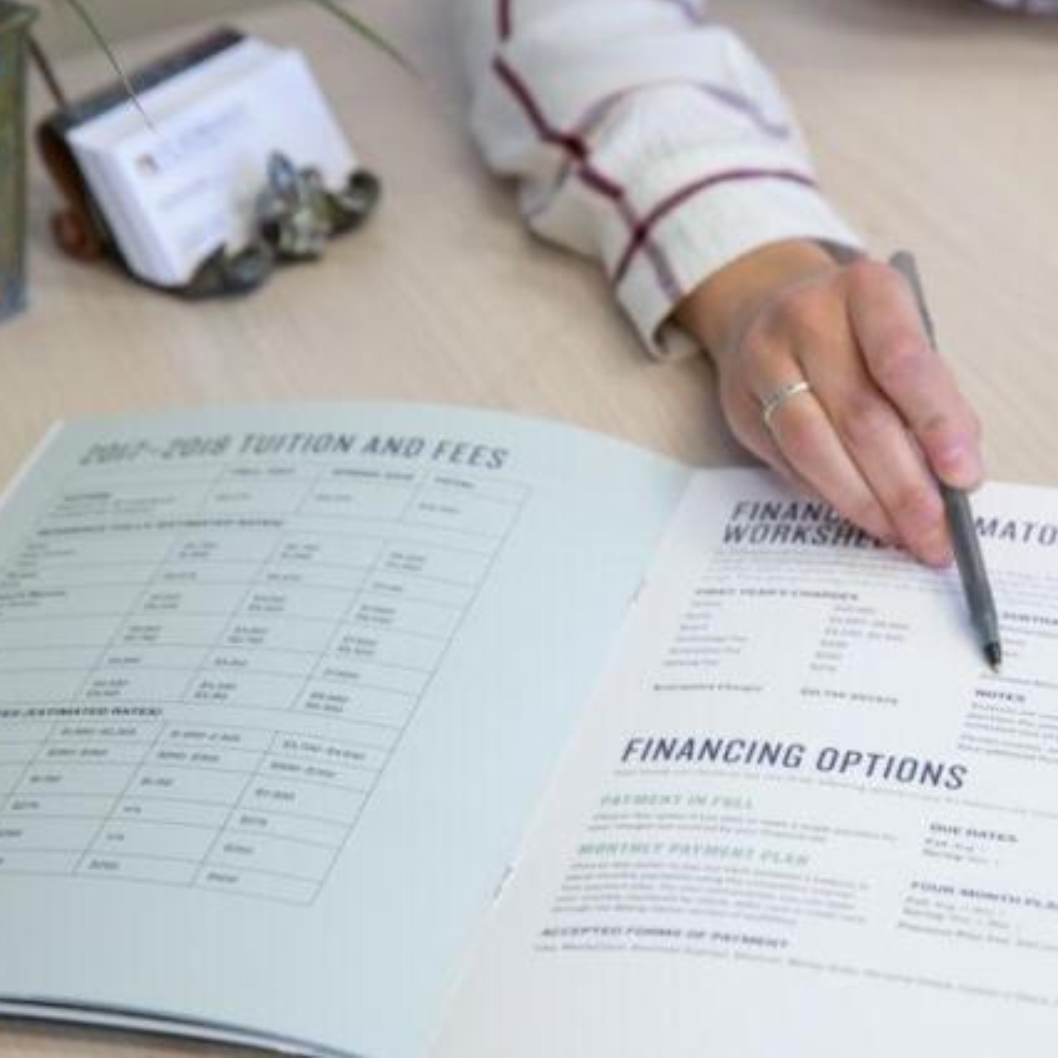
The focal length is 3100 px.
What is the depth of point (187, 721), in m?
0.923
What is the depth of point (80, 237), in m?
1.124
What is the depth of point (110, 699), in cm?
93.6
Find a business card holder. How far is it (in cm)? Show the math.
Position in the image: (274, 207)
Opposite edges: (36, 140), (356, 227)
Size in pixels = √((356 - 36)² + (227 - 140)²) = 332 px
True size ≈ 11.9 cm
Depth = focal length × true size / size in pixels = 3100 × 11.9 / 332 = 111.1 cm
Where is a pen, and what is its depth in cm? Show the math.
Position in the image: (962, 510)
Opposite edges: (902, 252), (997, 669)
Size in pixels = √((997 - 902)² + (669 - 252)²) = 428 px
True size ≈ 12.9 cm
Depth = focal length × true size / size in pixels = 3100 × 12.9 / 428 = 93.4 cm
